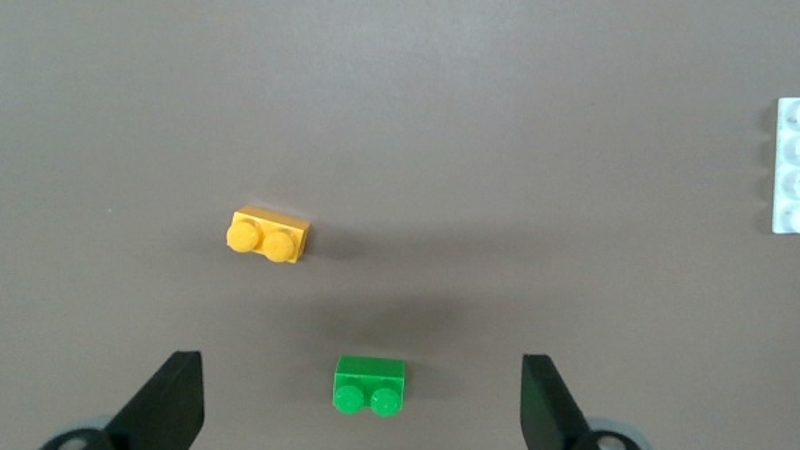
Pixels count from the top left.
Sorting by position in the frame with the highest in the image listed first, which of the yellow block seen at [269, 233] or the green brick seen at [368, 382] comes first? The yellow block.
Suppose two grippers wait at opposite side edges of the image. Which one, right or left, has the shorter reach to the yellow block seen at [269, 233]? Left.
